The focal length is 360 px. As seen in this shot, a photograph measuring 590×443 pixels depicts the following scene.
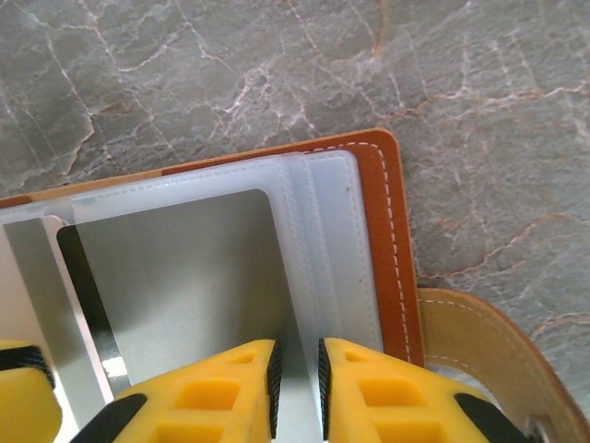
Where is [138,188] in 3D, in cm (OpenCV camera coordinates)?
(-3.9, -0.7, 8.7)

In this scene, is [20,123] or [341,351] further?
[20,123]

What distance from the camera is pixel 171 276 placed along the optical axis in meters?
0.091

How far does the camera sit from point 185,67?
89 mm

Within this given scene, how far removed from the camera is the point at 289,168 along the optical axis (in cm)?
8.1

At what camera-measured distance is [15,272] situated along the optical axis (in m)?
0.101

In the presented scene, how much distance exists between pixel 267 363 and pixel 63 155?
0.081 meters

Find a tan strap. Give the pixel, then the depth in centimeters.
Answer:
(479, 341), 8.6 centimeters

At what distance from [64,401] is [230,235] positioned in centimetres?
7.9

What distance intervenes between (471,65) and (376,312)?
0.060 metres

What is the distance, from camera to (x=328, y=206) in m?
0.082

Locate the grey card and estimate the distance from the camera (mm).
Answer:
[183, 286], 92 mm

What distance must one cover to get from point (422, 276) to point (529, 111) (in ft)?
0.146

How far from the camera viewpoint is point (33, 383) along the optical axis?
74 mm

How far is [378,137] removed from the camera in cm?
8.1

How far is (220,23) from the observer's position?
3.35 inches

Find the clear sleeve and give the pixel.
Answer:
[318, 211]

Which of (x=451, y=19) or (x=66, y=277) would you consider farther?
(x=66, y=277)

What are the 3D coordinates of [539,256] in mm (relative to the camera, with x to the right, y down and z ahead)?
(57, 9, 85)
